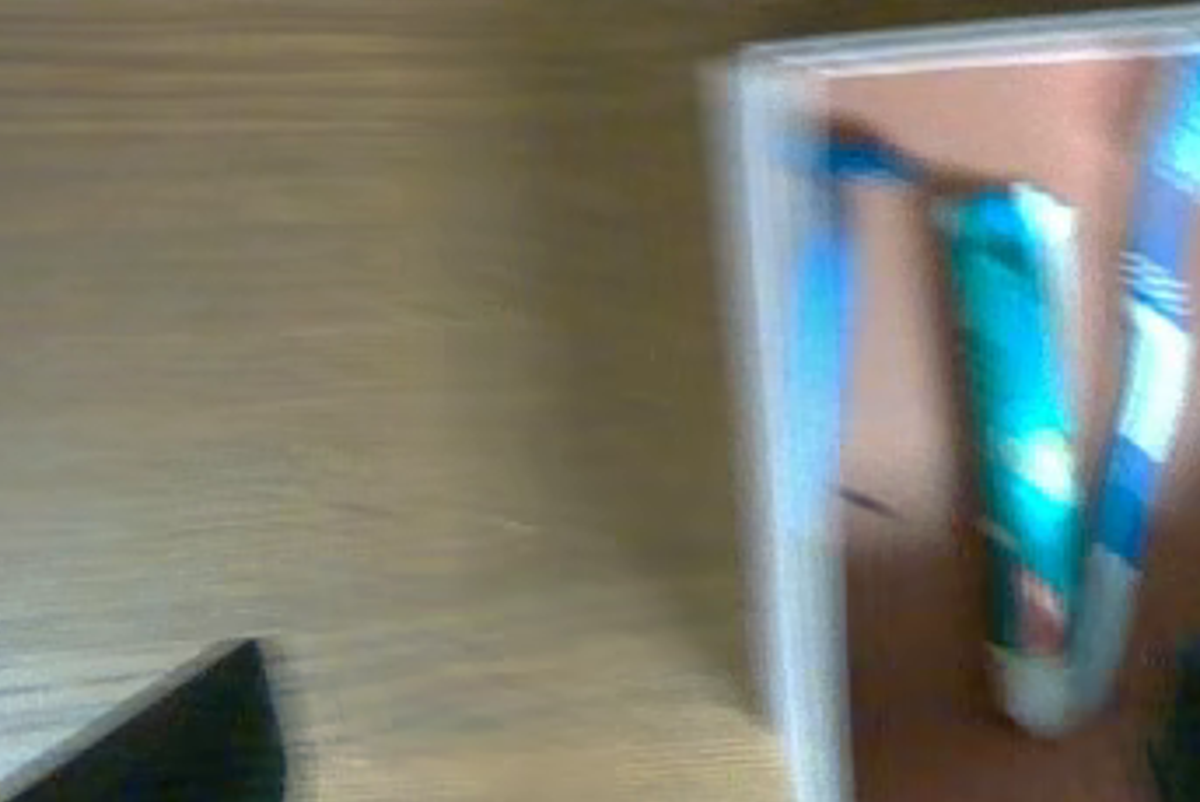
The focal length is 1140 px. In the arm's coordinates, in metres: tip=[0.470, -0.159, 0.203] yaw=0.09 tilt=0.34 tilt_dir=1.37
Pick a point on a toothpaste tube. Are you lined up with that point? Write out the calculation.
Toothpaste tube: pixel (1012, 232)
Going straight down, the gripper lands at: (646, 313)
Gap right in the picture ≈ 0.097 m
Gap up in the picture ≈ 0.022 m
Picture right, in the arm's axes = (cos(yaw), sin(yaw)) = (cos(0.09), sin(0.09)) = (0.996, 0.090)
Picture up, in the arm's axes = (-sin(yaw), cos(yaw)) = (-0.090, 0.996)
Move = gap right * picture right + gap up * picture up = 0.097 * (0.996, 0.090) + 0.022 * (-0.090, 0.996) = (0.095, 0.031) m
Target = tip + move = (0.470, -0.159) + (0.095, 0.031) = (0.565, -0.128) m
Distance to move = sqrt(0.095^2 + 0.031^2) = 0.100 m
Lined up (within 0.02 m)? 0.100 >= 0.02, so no
